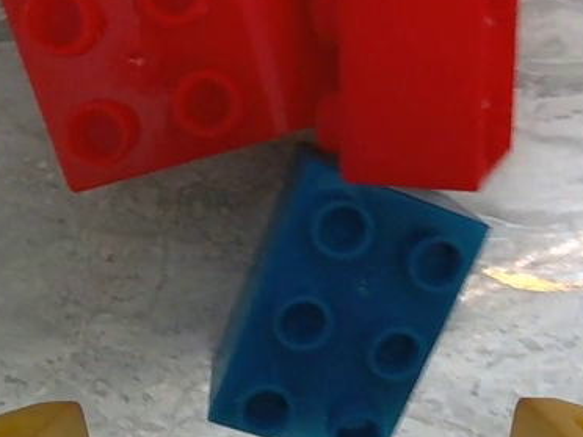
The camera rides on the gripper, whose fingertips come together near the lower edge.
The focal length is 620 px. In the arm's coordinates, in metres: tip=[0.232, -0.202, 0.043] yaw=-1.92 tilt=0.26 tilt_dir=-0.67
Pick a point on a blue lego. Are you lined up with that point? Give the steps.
Blue lego: at (362, 267)
Going straight down, the gripper lands at: (292, 404)
Error right in the image ≈ 0.011 m
Error up in the image ≈ 0.024 m
Image right, in the arm's axes = (cos(yaw), sin(yaw)) = (cos(-1.92), sin(-1.92)) = (-0.342, -0.940)
Image up, in the arm's axes = (-sin(yaw), cos(yaw)) = (0.940, -0.342)
Move = error right * image right + error up * image up = 0.011 * (-0.342, -0.940) + 0.024 * (0.940, -0.342) = (0.019, -0.019) m
New position = tip + move = (0.232, -0.202) + (0.019, -0.019) = (0.251, -0.221) m
Distance to move = sqrt(0.019^2 + (-0.019)^2) = 0.027 m
Lined up (within 0.02 m)? 0.027 >= 0.02, so no
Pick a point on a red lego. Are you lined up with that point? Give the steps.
Red lego: at (171, 47)
Going straight down, the gripper lands at: (292, 404)
Error right in the image ≈ -0.017 m
Error up in the image ≈ 0.058 m
Image right, in the arm's axes = (cos(yaw), sin(yaw)) = (cos(-1.92), sin(-1.92)) = (-0.342, -0.940)
Image up, in the arm's axes = (-sin(yaw), cos(yaw)) = (0.940, -0.342)
Move = error right * image right + error up * image up = -0.017 * (-0.342, -0.940) + 0.058 * (0.940, -0.342) = (0.060, -0.004) m
New position = tip + move = (0.232, -0.202) + (0.060, -0.004) = (0.292, -0.206) m
Distance to move = sqrt(0.060^2 + (-0.004)^2) = 0.060 m
Lined up (within 0.02 m)? 0.060 >= 0.02, so no
